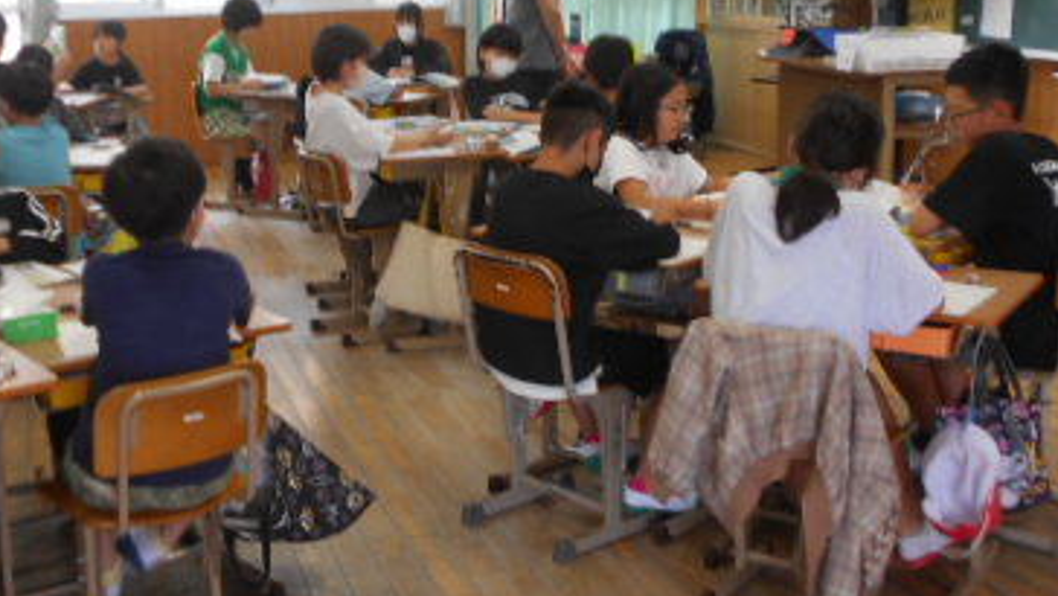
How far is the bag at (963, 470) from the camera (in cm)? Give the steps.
Endpoints: (963, 418), (964, 540)
Real size ≈ 25.7 cm
Apparent size = √((964 − 963)² + (540 − 418)²) = 122 px
Focal length ≈ 1400 px
Distance from the camera = focal length × real size ÷ apparent size = 1400 × 25.7 ÷ 122 = 294.9 cm
